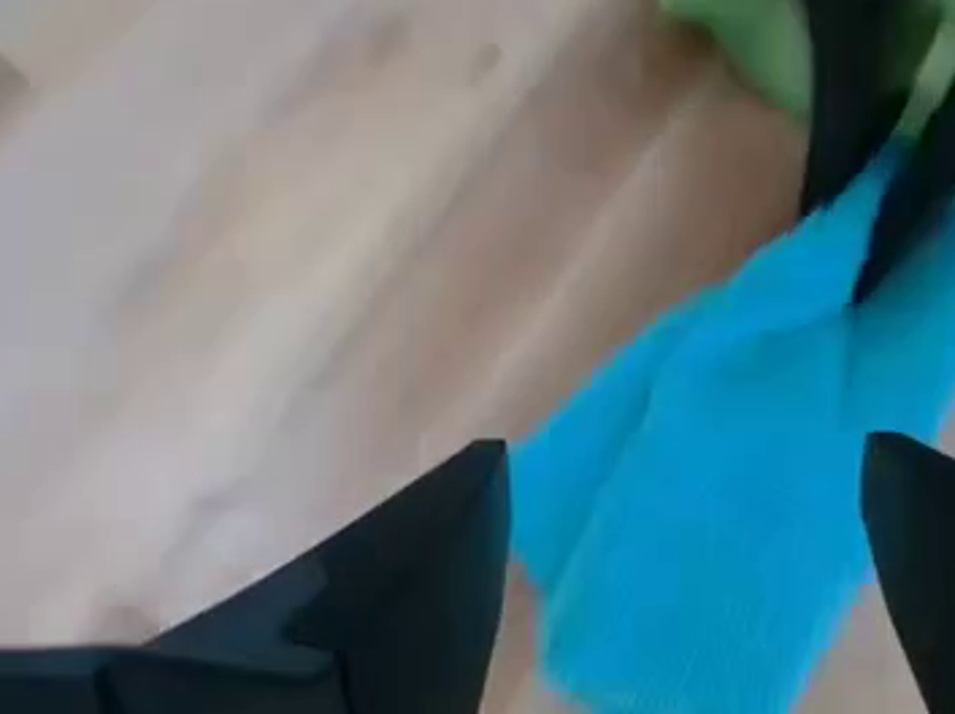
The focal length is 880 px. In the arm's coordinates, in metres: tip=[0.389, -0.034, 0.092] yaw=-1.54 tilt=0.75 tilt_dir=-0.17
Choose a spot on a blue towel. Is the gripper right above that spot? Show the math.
Blue towel: at (691, 544)
Going straight down, the gripper lands at: (588, 551)
Gap right in the image ≈ 0.022 m
Gap up in the image ≈ 0.001 m
Image right, in the arm's axes = (cos(yaw), sin(yaw)) = (cos(-1.54), sin(-1.54)) = (0.031, -1.000)
Image up, in the arm's axes = (-sin(yaw), cos(yaw)) = (1.000, 0.031)
Move = gap right * image right + gap up * image up = 0.022 * (0.031, -1.000) + 0.001 * (1.000, 0.031) = (0.002, -0.022) m
New position = tip + move = (0.389, -0.034) + (0.002, -0.022) = (0.391, -0.056) m
Length of the move = sqrt(0.002^2 + (-0.022)^2) = 0.022 m
Lined up (within 0.02 m)? 0.022 >= 0.02, so no
